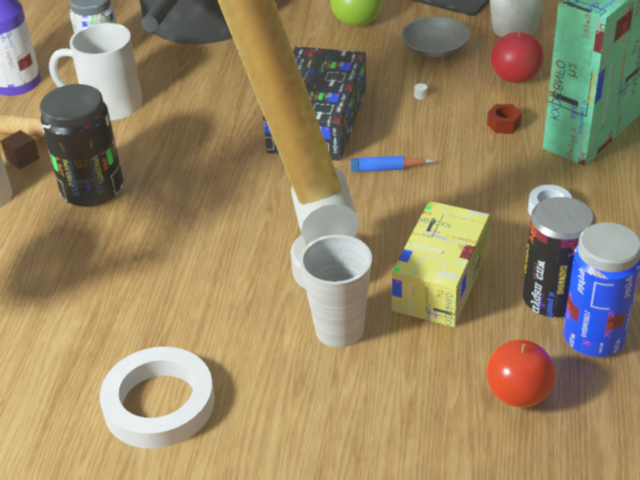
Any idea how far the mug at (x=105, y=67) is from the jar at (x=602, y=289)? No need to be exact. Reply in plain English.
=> Straight line: 73cm.
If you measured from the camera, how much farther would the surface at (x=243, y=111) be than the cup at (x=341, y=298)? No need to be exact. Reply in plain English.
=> 39cm, approximately.
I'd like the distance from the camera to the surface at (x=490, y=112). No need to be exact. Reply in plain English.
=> I'd estimate 143cm.
